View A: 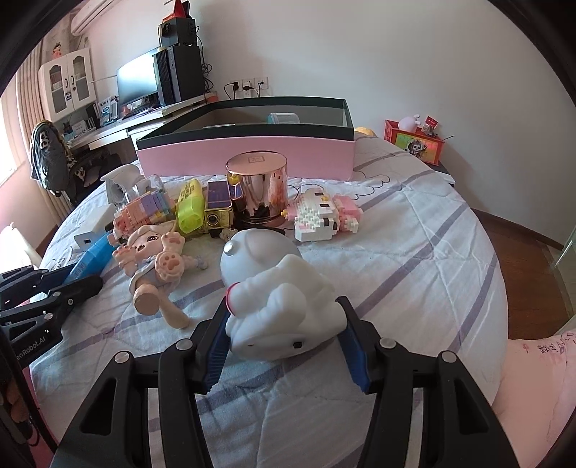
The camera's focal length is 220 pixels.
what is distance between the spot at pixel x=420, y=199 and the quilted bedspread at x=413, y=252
82 mm
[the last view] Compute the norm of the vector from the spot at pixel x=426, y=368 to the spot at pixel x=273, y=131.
217 mm
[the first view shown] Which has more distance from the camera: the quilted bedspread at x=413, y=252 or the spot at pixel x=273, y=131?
the spot at pixel x=273, y=131
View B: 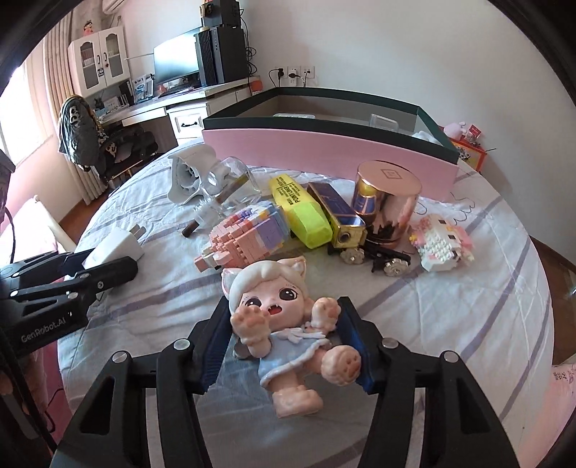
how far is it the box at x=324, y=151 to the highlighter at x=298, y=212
97 mm
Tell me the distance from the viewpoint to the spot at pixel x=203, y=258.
125 mm
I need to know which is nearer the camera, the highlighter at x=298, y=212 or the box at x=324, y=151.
the highlighter
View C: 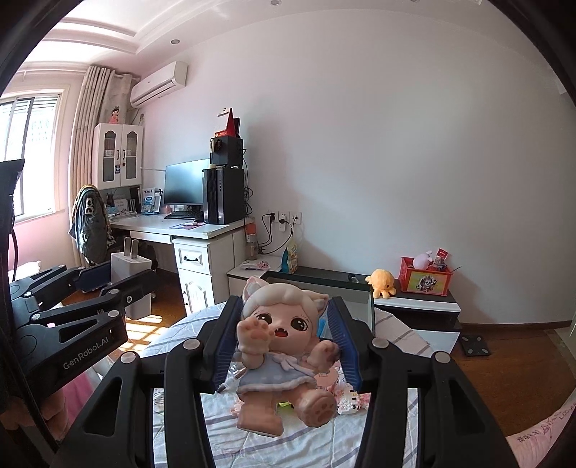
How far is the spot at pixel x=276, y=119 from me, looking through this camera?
1401 mm
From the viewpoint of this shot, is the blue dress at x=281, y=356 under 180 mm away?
yes
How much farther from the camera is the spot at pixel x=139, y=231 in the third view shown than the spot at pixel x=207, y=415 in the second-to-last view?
1310 mm
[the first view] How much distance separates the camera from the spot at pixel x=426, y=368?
61 mm
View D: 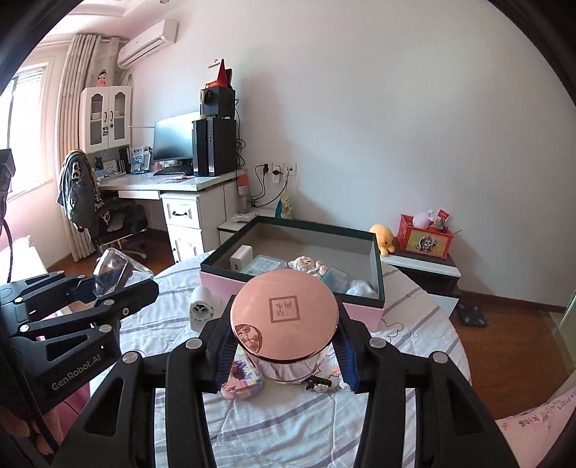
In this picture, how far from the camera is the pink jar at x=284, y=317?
88 mm
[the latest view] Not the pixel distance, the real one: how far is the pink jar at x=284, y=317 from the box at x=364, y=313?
221 mm
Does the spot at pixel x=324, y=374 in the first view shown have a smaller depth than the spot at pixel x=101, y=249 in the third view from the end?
yes
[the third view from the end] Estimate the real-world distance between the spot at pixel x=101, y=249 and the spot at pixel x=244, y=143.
175 mm
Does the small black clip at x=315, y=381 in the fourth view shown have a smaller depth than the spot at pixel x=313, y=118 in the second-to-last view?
yes
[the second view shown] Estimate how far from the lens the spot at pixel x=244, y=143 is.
218 mm
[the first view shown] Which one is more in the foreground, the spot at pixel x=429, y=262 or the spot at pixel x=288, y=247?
the spot at pixel x=288, y=247
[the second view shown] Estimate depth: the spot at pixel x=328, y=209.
141 mm
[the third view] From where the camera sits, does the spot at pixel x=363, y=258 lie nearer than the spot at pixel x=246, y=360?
no
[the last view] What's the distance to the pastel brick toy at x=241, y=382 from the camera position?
193 mm
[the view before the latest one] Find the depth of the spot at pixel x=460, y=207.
1111 mm
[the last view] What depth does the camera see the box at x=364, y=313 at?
272 mm
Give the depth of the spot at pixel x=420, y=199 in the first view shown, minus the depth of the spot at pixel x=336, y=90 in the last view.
-895 mm
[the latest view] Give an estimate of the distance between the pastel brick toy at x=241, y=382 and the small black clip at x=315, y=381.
79 mm
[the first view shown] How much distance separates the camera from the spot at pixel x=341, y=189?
204 mm
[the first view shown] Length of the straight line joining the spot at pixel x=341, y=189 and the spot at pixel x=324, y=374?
165 mm
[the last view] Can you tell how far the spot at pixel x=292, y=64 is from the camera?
1082 mm
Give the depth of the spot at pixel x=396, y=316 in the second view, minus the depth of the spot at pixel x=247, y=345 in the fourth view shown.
31 mm
